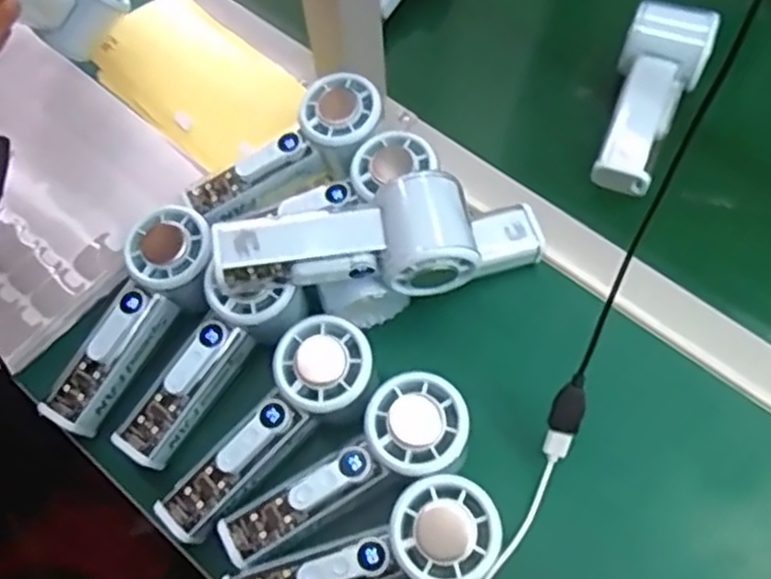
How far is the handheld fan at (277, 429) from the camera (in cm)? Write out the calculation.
Opposite edges: (353, 325), (184, 544)
True size ≈ 16.4 cm
Size in pixels = √((353 - 184)² + (544 - 325)²) = 277 px
Focal length ≈ 720 px
Distance = focal length × true size / size in pixels = 720 × 16.4 / 277 = 42.6 cm
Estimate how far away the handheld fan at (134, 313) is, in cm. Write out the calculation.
Opposite edges: (198, 211), (80, 436)
True size ≈ 16.0 cm
Size in pixels = √((198 - 80)² + (436 - 211)²) = 254 px
Distance = focal length × true size / size in pixels = 720 × 16.0 / 254 = 45.4 cm
